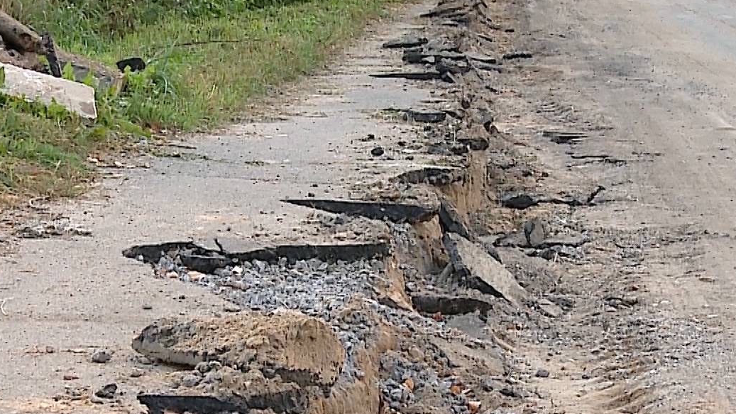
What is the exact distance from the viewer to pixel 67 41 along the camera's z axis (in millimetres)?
13289

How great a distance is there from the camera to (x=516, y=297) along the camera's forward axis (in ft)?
22.0

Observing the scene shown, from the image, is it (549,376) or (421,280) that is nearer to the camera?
(549,376)

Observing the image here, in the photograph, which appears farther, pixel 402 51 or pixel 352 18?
pixel 352 18

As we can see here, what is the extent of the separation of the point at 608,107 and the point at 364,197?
520cm

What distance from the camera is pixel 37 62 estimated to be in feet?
35.0

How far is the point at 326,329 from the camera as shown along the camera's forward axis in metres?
5.00

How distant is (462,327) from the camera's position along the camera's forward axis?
6183mm

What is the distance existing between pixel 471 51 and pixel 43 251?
34.9 feet

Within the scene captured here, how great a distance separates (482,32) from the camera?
19.5 m

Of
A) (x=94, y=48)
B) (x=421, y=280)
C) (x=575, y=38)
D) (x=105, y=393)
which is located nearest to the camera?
(x=105, y=393)

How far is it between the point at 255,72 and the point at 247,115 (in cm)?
186

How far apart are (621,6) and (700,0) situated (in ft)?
6.98

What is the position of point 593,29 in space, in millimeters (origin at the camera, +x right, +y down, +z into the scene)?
(3048, -2397, 20357)

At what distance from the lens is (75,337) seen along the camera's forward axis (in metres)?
5.12

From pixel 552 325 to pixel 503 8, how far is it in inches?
748

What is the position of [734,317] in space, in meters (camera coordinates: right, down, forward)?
(1.49, 0.45, 6.11)

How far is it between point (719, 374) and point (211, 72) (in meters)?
7.75

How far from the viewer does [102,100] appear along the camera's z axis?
9920mm

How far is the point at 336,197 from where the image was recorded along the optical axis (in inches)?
307

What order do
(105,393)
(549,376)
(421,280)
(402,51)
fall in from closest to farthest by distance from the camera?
1. (105,393)
2. (549,376)
3. (421,280)
4. (402,51)

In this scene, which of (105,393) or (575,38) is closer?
(105,393)

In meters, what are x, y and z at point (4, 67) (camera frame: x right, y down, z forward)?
(-2.18, -0.83, 9.19)
